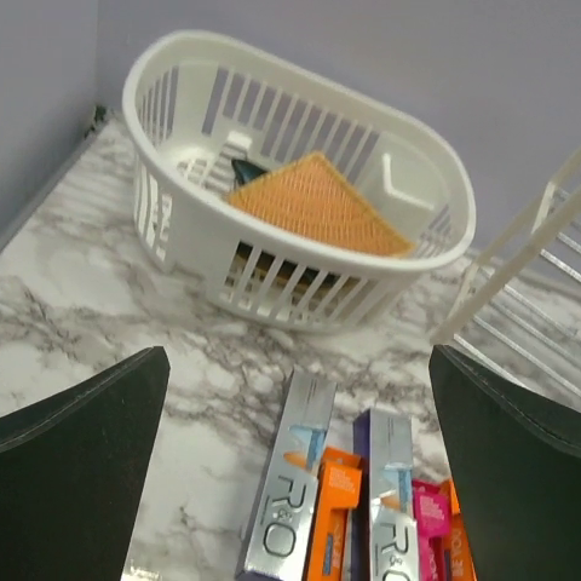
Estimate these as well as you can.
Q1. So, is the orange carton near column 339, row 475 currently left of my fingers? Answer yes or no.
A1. no

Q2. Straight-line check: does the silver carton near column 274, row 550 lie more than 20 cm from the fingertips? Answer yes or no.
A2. yes

